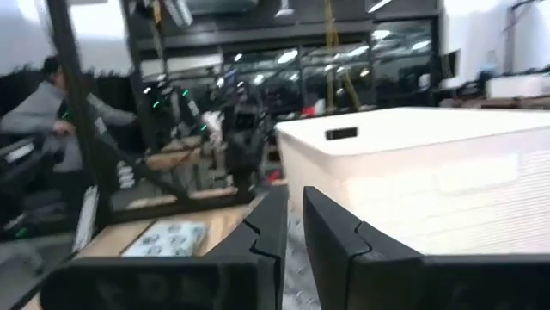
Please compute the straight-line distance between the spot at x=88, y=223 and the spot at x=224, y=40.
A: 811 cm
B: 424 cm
B

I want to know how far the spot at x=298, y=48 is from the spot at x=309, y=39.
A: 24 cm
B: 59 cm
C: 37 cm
A

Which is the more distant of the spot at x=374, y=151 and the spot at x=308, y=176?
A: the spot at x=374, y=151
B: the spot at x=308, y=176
B

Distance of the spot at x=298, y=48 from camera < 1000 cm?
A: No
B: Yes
B

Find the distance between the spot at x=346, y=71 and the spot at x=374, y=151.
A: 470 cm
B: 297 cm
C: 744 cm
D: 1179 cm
A

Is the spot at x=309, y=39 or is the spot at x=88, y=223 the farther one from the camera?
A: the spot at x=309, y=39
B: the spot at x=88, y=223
A

